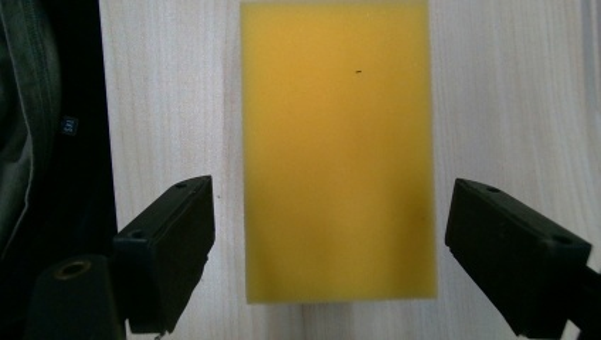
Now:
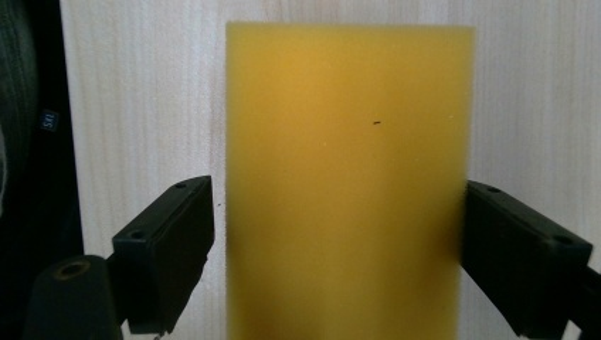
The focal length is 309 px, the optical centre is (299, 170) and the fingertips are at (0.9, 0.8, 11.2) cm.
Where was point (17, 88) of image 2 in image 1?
[44, 95]
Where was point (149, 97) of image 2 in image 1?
[172, 87]
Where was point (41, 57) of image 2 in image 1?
[64, 69]
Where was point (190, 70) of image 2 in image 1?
[205, 55]
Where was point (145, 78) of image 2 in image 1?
[168, 70]
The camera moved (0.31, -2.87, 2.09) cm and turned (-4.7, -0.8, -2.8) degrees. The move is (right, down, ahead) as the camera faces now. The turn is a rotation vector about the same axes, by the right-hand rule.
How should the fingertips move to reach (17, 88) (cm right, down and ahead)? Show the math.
In image 1: (44, 95)
Lens distortion: small
With the camera's turn undone = (44, 95) rotated by (4.7, 0.8, 2.8) degrees = (49, 56)
Shift in x = 49 - 17 = 32 px
Pixels from centre = 49 - 299 = -250 px
Depth = (focal length × move right - pixels from centre × move ahead) / shift = (309 × 0.31 - (-250) × 2.09) / 32 = (95.79 - (-522.5)) / 32 = 618.29 / 32 = 19.3 cm
Right of the camera ≈ -17.8 cm
Down from the camera ≈ -5.2 cm
Offset = (right, down, depth) - fingertips = (-17.8, -5.2, 19.3) - (0.9, 0.8, 11.2) = (-18.7, -6.0, 8.1) cm
Would the fingertips close on that exact spot? no
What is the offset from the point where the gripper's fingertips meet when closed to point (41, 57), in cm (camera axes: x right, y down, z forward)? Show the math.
In image 1: (64, 69)
Lens distortion: small
With the camera's turn undone = (64, 69) rotated by (4.7, 0.8, 2.8) degrees = (69, 30)
Shift in x = 69 - 41 = 28 px
Pixels from centre = 69 - 299 = -230 px
Depth = (focal length × move right - pixels from centre × move ahead) / shift = (309 × 0.31 - (-230) × 2.09) / 28 = (95.79 - (-480.7)) / 28 = 576.49 / 28 = 20.6 cm
Right of the camera ≈ -17.4 cm
Down from the camera ≈ -7.7 cm
Offset = (right, down, depth) - fingertips = (-17.4, -7.7, 20.6) - (0.9, 0.8, 11.2) = (-18.3, -8.5, 9.4) cm
Would the fingertips close on that exact spot? no
